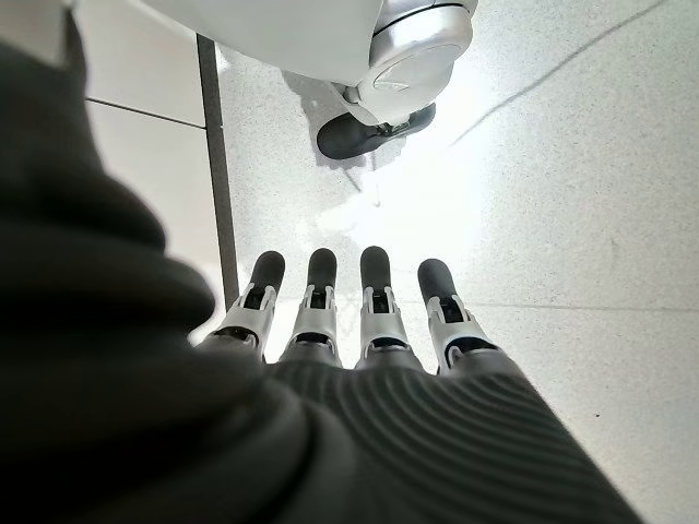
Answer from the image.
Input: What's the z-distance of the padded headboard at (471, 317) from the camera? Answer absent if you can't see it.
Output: absent
Input: Quick one: depth of the floor at (568, 165)? Answer absent if you can't see it.
Output: 0.496 metres
Input: At what distance from the camera does the surface at (625, 60) appear?
Output: 0.441 metres
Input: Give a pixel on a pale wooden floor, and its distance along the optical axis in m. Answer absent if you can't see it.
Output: absent
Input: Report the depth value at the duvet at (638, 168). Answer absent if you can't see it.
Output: absent
